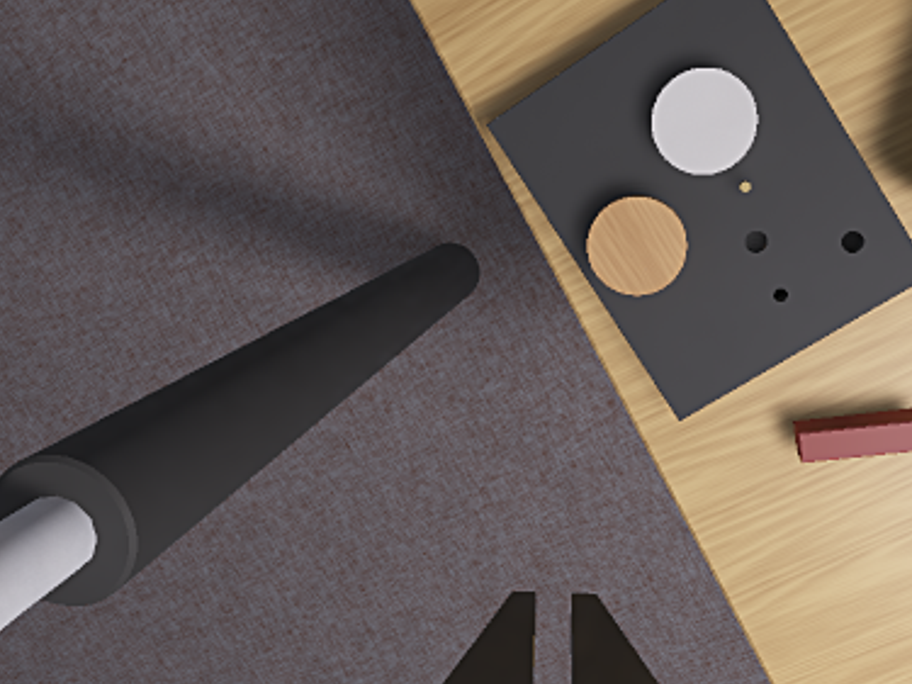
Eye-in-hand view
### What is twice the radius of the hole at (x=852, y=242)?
about 0.4 inches

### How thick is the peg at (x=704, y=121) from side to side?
about 1.8 inches

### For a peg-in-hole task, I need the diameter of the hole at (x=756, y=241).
about 0.4 inches

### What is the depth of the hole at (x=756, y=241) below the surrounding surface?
about 0.3 inches

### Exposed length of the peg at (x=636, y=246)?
about 0.4 inches

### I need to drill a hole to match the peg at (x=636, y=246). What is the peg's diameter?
about 1.8 inches

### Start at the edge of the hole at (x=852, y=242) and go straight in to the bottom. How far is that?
about 0.4 inches

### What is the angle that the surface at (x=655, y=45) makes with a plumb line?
about 90 deg

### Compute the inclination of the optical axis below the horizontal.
about 72 deg

